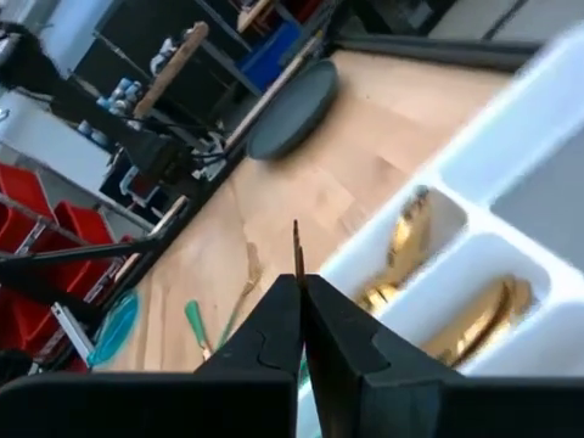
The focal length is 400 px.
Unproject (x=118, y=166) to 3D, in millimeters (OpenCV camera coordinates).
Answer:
(-1186, -361, 2605)

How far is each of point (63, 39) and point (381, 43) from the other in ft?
15.679

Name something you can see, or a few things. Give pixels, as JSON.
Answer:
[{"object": "thin utensil", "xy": [297, 248]}]

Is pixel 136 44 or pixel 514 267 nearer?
pixel 514 267

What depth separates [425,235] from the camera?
246mm

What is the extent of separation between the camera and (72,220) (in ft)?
5.752

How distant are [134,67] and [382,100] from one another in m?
4.505

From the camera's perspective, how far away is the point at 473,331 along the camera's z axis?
0.737 feet

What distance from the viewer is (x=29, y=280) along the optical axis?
2.418 ft

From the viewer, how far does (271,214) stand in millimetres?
526

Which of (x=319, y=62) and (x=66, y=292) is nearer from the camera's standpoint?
(x=319, y=62)

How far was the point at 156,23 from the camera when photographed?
4.094m

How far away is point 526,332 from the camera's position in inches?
6.91

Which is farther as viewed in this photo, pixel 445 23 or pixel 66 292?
pixel 445 23

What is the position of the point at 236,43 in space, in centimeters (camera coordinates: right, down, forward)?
(-48.0, -150.9, 335.1)

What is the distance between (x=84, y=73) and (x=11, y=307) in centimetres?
329.7

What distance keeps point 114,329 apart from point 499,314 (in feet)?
2.290

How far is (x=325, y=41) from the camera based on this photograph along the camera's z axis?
2.262 ft
